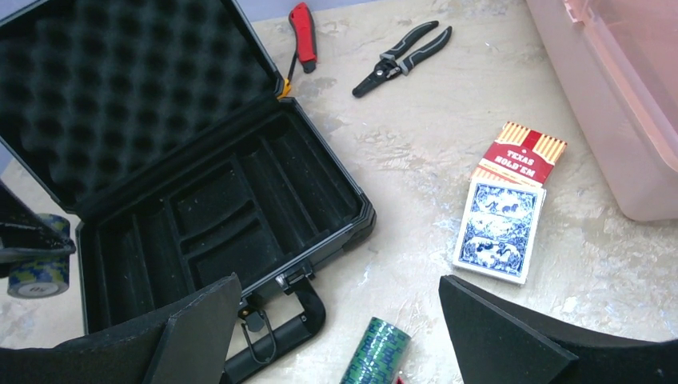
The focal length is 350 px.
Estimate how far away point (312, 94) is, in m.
0.52
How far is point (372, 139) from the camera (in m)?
0.45
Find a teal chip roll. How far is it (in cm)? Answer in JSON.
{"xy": [372, 368], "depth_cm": 28.8}
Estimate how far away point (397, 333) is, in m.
0.30
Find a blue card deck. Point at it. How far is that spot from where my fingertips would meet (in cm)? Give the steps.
Where the fingertips would meet: at (339, 282), depth ≈ 14.6 cm
Blue card deck: at (492, 250), depth ≈ 32.1 cm
Ahead = object depth - fingertip depth = 32.1 - 14.6 = 17.5 cm
Right of the fingertips ≈ 14.0 cm
Down from the fingertips ≈ 1.4 cm
Straight-line distance = sqrt(ahead^2 + right^2 + down^2) = sqrt(17.5^2 + 14.0^2 + 1.4^2) = 22.5 cm
